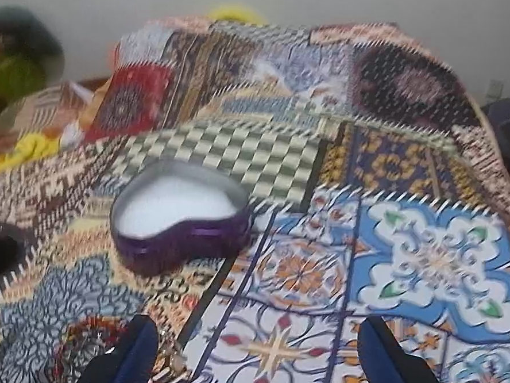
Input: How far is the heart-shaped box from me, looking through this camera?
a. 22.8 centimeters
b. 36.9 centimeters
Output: a. 22.8 centimeters
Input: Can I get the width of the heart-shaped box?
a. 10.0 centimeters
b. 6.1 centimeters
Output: a. 10.0 centimeters
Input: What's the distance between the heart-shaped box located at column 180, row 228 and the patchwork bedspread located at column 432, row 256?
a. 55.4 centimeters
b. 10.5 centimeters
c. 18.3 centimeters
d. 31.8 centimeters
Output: c. 18.3 centimeters
